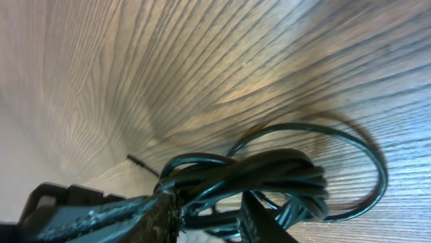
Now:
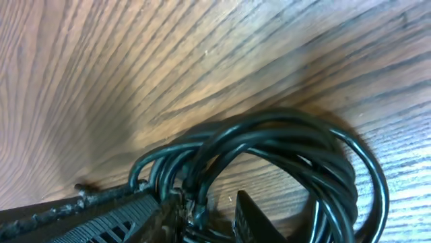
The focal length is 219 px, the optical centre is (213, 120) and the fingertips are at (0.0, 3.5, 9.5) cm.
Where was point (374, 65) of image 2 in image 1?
[366, 78]
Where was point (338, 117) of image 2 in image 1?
[341, 112]
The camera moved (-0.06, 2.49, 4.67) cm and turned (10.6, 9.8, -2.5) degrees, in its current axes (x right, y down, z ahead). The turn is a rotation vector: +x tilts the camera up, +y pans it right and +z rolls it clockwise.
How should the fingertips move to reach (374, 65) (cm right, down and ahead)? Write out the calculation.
Same point in image 1: (366, 78)
Lens distortion: small
With the camera's turn undone = (366, 78) rotated by (-10.6, -9.8, 2.5) degrees = (315, 126)
Parallax in y = 126 − 65 = 61 px
Pixels from centre = 126 − 120 = 6 px
Depth = (focal length × move down − pixels from centre × move ahead) / parallax = (219 × 2.49 − 6 × 4.67) / 61 = (545.31 − 28.02) / 61 = 517.29 / 61 = 8.5 cm
Right of the camera = (x − centre x) × depth / focal length = (374 − 213) × 8.5 / 219 = 6.2 cm
Down from the camera = (y − centre y) × depth / focal length = (65 − 120) × 8.5 / 219 = -2.1 cm
Offset = (right, down, depth) − fingertips = (6.2, -2.1, 8.5) − (0.0, 3.5, 9.5) = (6.2, -5.6, -1.0) cm
Is that point where the fingertips would close? no
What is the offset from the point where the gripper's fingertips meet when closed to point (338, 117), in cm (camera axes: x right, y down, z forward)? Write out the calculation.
Same point in image 1: (341, 112)
Lens distortion: small
With the camera's turn undone = (341, 112) rotated by (-10.6, -9.8, 2.5) degrees = (295, 156)
Parallax in x = 295 − 338 = -43 px
Pixels from centre = 295 − 213 = 82 px
Depth = (focal length × move right − pixels from centre × move ahead) / parallax = (219 × (-0.06) − 82 × 4.67) / (-43) = (-13.14 − 382.94) / (-43) = -396.08 / (-43) = 9.2 cm
Right of the camera = (x − centre x) × depth / focal length = (338 − 213) × 9.2 / 219 = 5.3 cm
Down from the camera = (y − centre y) × depth / focal length = (117 − 120) × 9.2 / 219 = -0.1 cm
Offset = (right, down, depth) − fingertips = (5.3, -0.1, 9.2) − (0.0, 3.5, 9.5) = (5.3, -3.6, -0.3) cm
Is that point where the fingertips would close? no
